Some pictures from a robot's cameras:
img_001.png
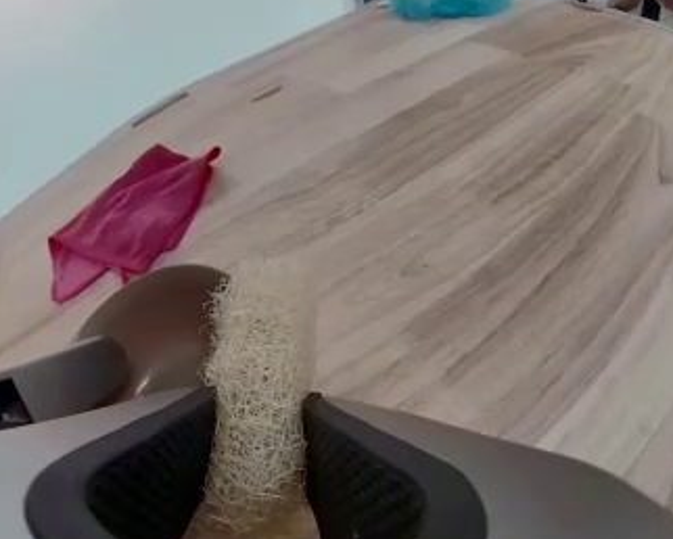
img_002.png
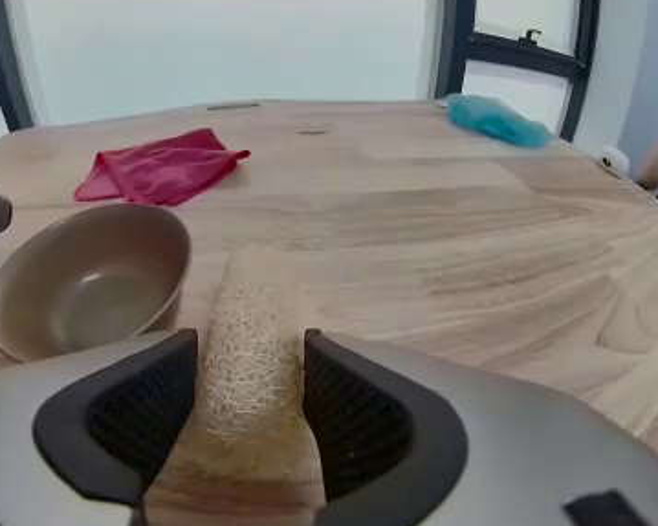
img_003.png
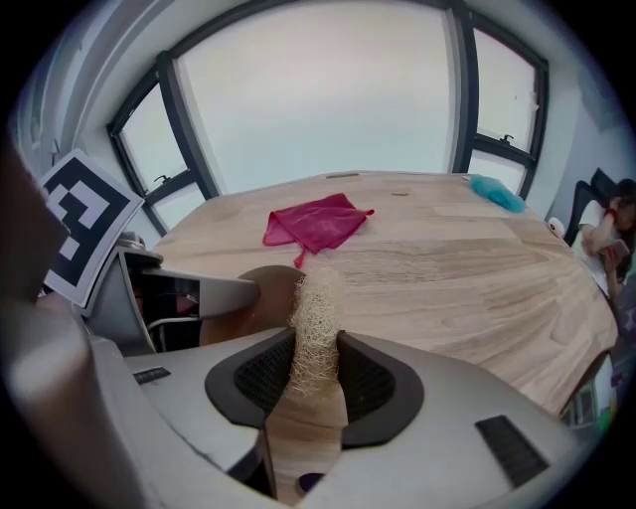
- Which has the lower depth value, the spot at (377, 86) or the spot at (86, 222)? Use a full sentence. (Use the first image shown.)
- Comparing how far the spot at (377, 86) and the spot at (86, 222) are from the camera, the nearer is the spot at (86, 222).
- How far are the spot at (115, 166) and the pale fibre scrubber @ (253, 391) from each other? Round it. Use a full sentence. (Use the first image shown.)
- The distance from the spot at (115, 166) to the pale fibre scrubber @ (253, 391) is 16in.
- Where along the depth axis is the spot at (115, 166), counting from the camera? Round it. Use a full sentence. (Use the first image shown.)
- The spot at (115, 166) is at a depth of 14in.
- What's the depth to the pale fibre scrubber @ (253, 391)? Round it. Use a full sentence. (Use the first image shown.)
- From where the picture was taken, the pale fibre scrubber @ (253, 391) is about 4in away.
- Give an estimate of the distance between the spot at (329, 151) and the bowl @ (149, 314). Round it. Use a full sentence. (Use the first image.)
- The straight-line distance between the spot at (329, 151) and the bowl @ (149, 314) is 7in.
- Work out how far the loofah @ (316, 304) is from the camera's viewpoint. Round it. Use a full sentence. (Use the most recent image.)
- The camera sees the loofah @ (316, 304) at a depth of 4in.
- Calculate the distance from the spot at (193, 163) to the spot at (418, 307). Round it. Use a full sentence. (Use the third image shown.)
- The estimated distance from the spot at (418, 307) to the spot at (193, 163) is 47in.
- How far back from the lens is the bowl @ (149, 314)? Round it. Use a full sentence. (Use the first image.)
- The depth of the bowl @ (149, 314) is 5in.
